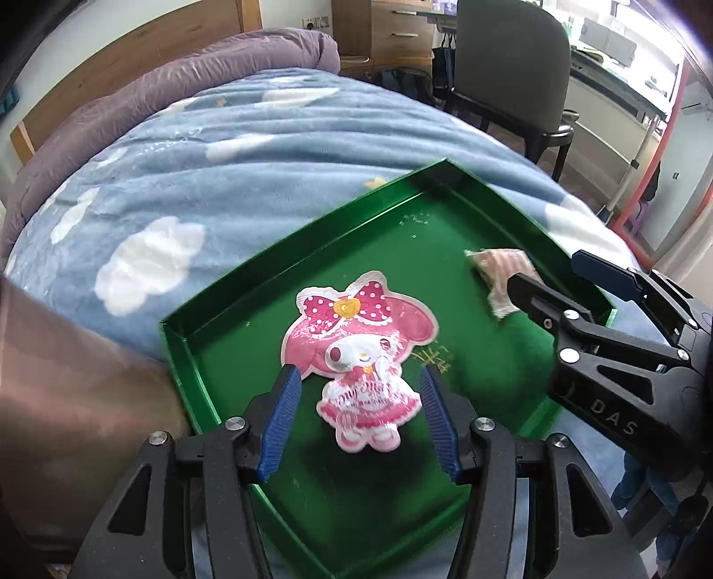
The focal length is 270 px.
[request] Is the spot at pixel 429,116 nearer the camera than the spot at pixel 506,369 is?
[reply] Nope
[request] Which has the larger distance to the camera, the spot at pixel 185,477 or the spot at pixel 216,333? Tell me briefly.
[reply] It's the spot at pixel 216,333.
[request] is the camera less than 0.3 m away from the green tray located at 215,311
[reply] Yep
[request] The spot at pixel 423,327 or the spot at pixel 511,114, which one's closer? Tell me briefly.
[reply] The spot at pixel 423,327.
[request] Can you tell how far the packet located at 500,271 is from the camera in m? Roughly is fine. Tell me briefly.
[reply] 0.19 m from the camera.
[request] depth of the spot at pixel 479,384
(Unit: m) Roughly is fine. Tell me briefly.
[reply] Close to 0.17 m.
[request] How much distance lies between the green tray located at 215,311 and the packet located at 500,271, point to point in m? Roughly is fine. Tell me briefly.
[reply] The distance is about 0.22 m.
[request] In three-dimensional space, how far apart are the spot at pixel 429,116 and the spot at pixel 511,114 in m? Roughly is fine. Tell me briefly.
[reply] ~0.54 m
